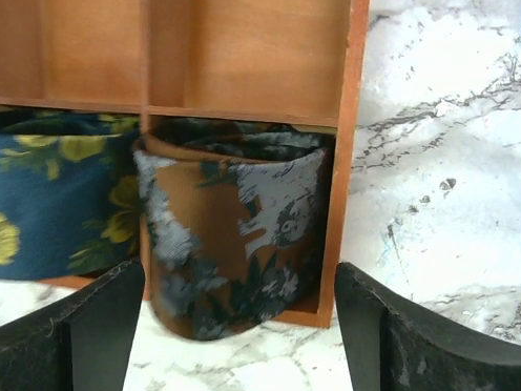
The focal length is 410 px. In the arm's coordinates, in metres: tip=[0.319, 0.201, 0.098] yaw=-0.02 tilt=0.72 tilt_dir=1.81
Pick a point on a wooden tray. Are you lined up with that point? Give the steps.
Wooden tray: pixel (257, 42)
Spot straight below the gripper: (238, 272)
Gap right in the image: about -0.007 m (measured parallel to the ground, though from here the point appears right of the landing spot)
Gap up in the image: about 0.096 m
Image right, in the arm's axes = (cos(yaw), sin(yaw)) = (cos(-0.02), sin(-0.02)) = (1.000, -0.020)
Image up, in the arm's axes = (-sin(yaw), cos(yaw)) = (0.020, 1.000)
Move = gap right * image right + gap up * image up = -0.007 * (1.000, -0.020) + 0.096 * (0.020, 1.000) = (-0.005, 0.096) m
New position = tip + move = (0.319, 0.201) + (-0.005, 0.096) = (0.314, 0.297) m
Length of the move = sqrt((-0.005)^2 + 0.096^2) = 0.096 m
Lined up (within 0.02 m)? 0.096 >= 0.02, so no
